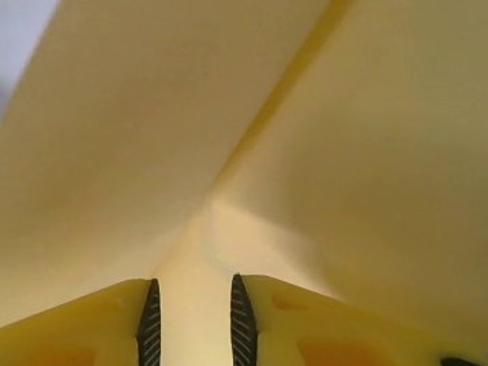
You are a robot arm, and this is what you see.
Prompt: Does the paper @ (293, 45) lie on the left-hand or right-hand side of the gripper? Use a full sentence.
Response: The lateral correction needed for the paper @ (293, 45) is to the right.

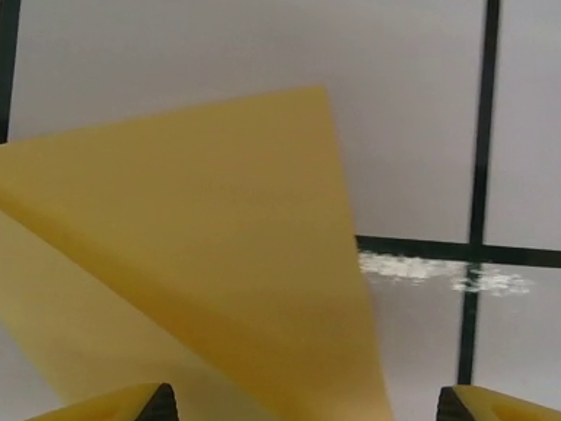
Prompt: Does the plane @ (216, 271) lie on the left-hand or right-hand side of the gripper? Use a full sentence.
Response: The lateral correction needed for the plane @ (216, 271) is to the left.

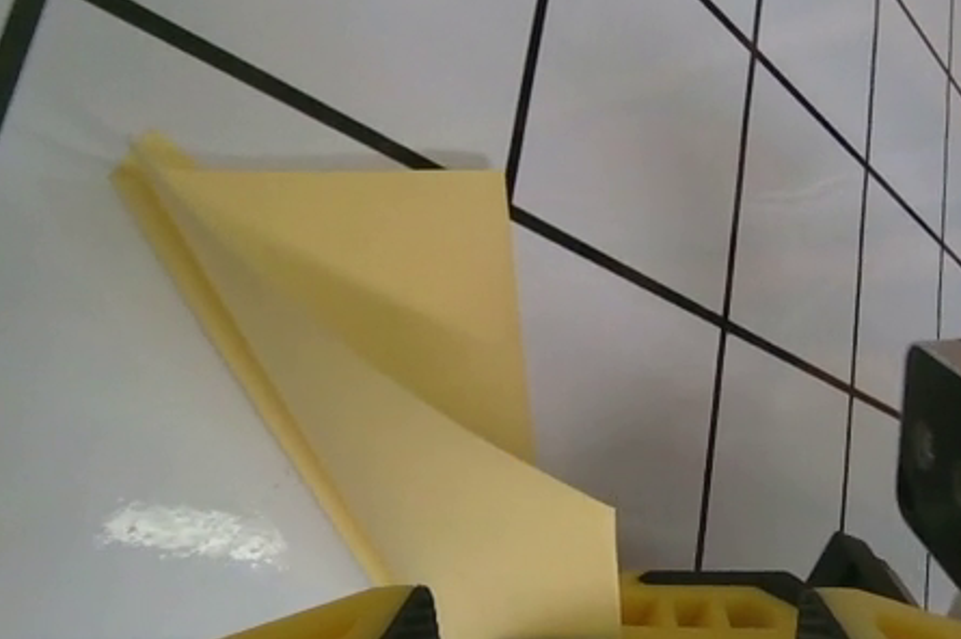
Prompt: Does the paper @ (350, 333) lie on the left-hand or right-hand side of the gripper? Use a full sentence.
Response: The lateral correction needed for the paper @ (350, 333) is to the left.

